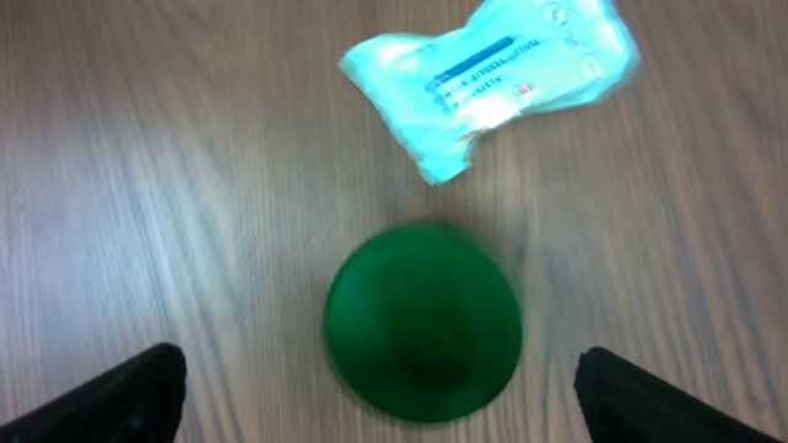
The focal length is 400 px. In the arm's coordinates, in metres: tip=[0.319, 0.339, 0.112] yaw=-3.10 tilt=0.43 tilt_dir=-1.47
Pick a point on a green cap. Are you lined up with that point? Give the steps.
Green cap: pixel (422, 323)
Where the gripper would land: (393, 329)
Gap right in the picture ≈ 0.010 m
Gap up in the picture ≈ 0.003 m
Picture right, in the arm's axes = (cos(yaw), sin(yaw)) = (cos(-3.10), sin(-3.10)) = (-0.999, -0.042)
Picture up, in the arm's axes = (-sin(yaw), cos(yaw)) = (0.042, -0.999)
Move = gap right × picture right + gap up × picture up = 0.010 × (-0.999, -0.042) + 0.003 × (0.042, -0.999) = (-0.010, -0.003) m
New position = tip + move = (0.319, 0.339) + (-0.010, -0.003) = (0.309, 0.336) m
Length of the move = √((-0.010)² + (-0.003)²) = 0.010 m
Lined up (within 0.02 m)? 0.010 < 0.02, so yes
